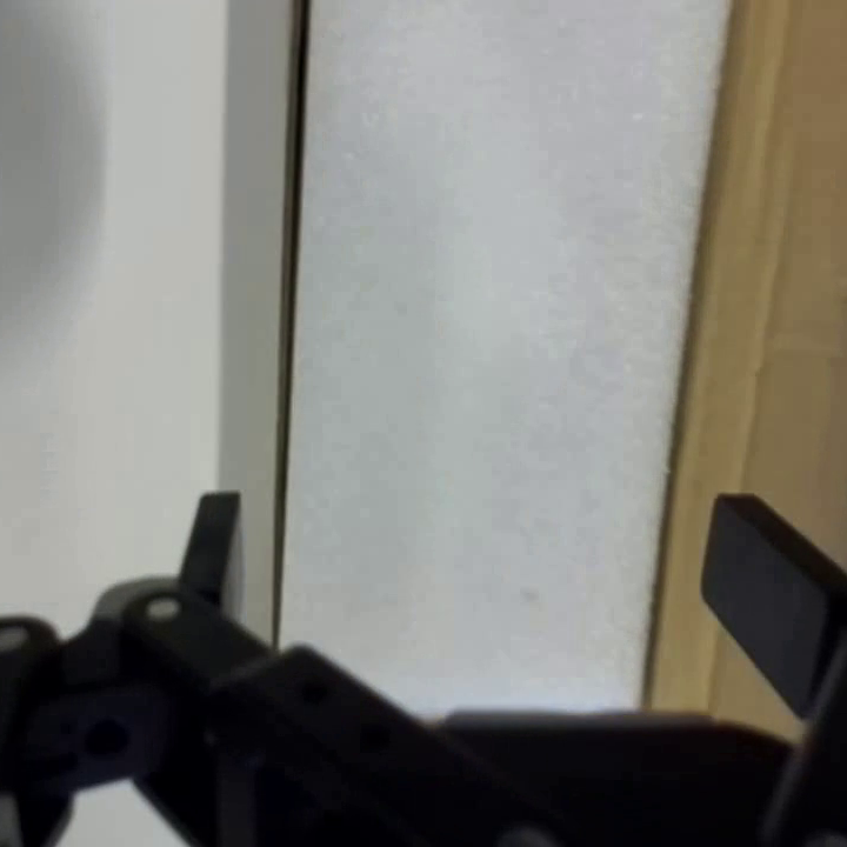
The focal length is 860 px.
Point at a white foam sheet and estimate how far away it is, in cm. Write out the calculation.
Position in the image: (509, 131)
Edges: (296, 339), (680, 362)
Span in the image = sqrt((680 - 296)^2 + (362 - 339)^2) = 385 px
Real span: about 13.3 cm
Depth = focal length * real span / span in the image = 860 * 13.3 / 385 = 29.7 cm
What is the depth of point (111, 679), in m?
0.111
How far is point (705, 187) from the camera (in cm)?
28.5
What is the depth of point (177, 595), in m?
0.118
